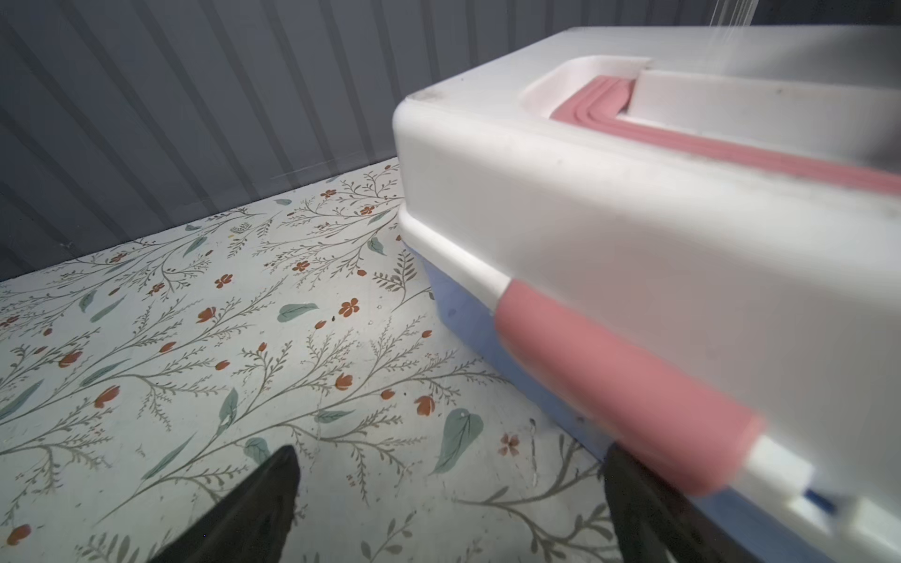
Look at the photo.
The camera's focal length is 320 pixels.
Taken left-right from the claw, the pink latch is located 1.8 in right.
The depth of the pink latch is 3.2 in.
Per the wrist feed, pointing the jaws at the pink latch needs a move up.
